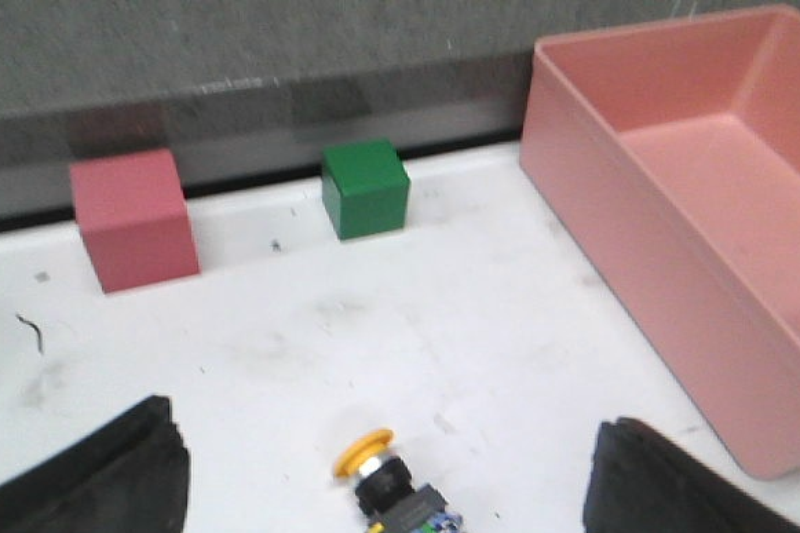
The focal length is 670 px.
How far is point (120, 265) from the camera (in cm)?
40.8
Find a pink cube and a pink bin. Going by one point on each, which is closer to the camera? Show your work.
Pink cube: pixel (132, 219), depth ≈ 38.7 cm
Pink bin: pixel (680, 148), depth ≈ 56.4 cm
Comparison: 38.7 < 56.4
Closer to the camera: pink cube
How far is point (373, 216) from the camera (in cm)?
45.9
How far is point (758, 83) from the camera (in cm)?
57.4
